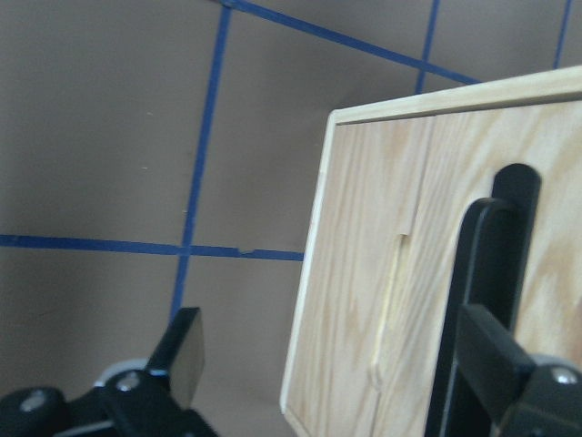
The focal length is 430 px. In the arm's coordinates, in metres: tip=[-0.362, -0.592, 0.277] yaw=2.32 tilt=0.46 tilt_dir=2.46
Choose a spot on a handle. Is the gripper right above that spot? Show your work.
Handle: at (483, 264)
Where the gripper would land: (191, 222)
Gap right in the picture: about 0.105 m
Gap up in the picture: about 0.003 m
Picture right, in the arm's axes = (cos(yaw), sin(yaw)) = (cos(2.32), sin(2.32)) = (-0.681, 0.732)
Picture up, in the arm's axes = (-sin(yaw), cos(yaw)) = (-0.732, -0.681)
Move = gap right * picture right + gap up * picture up = 0.105 * (-0.681, 0.732) + 0.003 * (-0.732, -0.681) = (-0.074, 0.075) m
Target = tip + move = (-0.362, -0.592) + (-0.074, 0.075) = (-0.436, -0.517) m
Length of the move = sqrt((-0.074)^2 + 0.075^2) = 0.105 m
Lined up (within 0.02 m)? 0.105 >= 0.02, so no
